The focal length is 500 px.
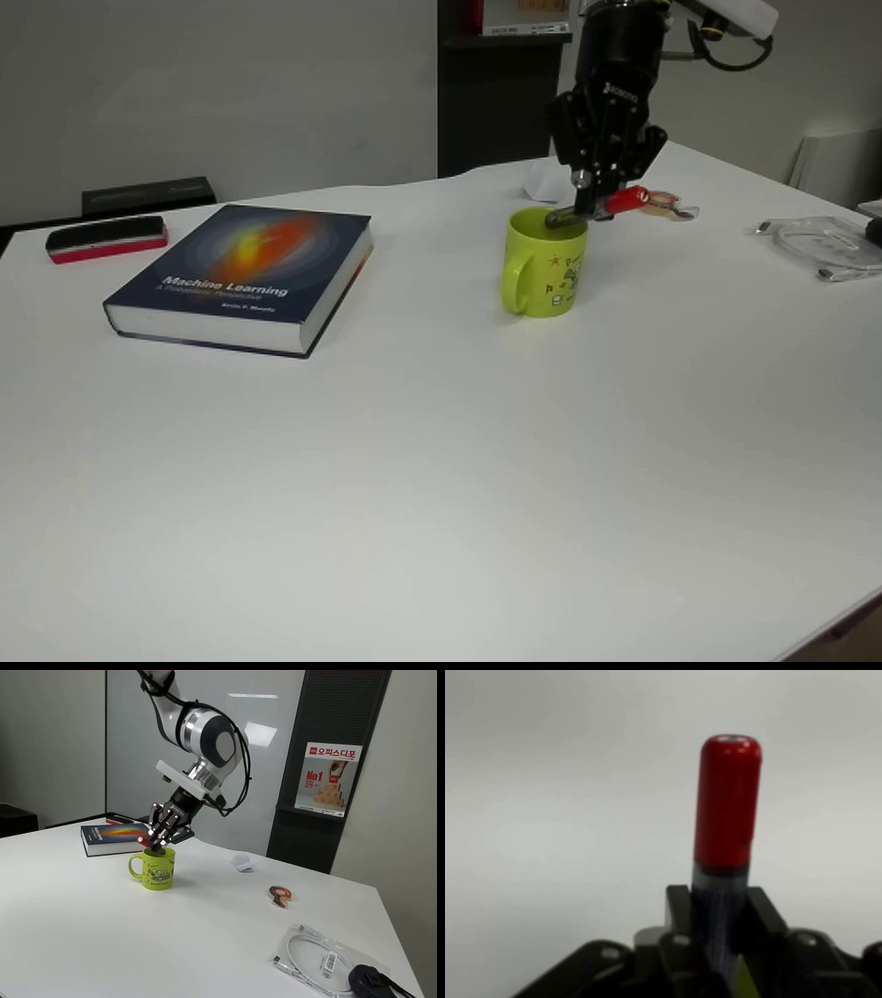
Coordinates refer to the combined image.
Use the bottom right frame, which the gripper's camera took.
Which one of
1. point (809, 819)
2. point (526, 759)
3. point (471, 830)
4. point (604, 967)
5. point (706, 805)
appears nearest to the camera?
point (604, 967)

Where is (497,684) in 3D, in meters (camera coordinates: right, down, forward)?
(-0.095, -0.085, 0.283)

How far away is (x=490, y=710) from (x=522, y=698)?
0.021 meters

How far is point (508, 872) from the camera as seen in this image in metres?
0.262

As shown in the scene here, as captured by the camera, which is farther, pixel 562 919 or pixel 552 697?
pixel 552 697

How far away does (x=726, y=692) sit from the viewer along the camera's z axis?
0.349 m

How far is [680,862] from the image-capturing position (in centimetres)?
30.7

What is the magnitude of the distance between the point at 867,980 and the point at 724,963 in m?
0.058

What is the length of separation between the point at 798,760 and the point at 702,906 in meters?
0.236

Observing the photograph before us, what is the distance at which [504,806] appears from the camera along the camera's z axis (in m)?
0.269

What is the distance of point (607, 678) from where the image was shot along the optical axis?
1.028ft

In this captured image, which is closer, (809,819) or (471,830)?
(471,830)

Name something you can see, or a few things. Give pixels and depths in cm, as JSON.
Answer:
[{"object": "marker", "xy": [727, 806], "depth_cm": 14.4}]

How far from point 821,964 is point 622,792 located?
0.201m

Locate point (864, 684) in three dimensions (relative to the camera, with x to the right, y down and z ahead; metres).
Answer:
(0.155, -0.116, 0.407)

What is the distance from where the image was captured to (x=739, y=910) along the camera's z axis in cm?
15.5

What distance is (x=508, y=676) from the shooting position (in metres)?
0.287

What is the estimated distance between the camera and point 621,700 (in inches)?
12.37
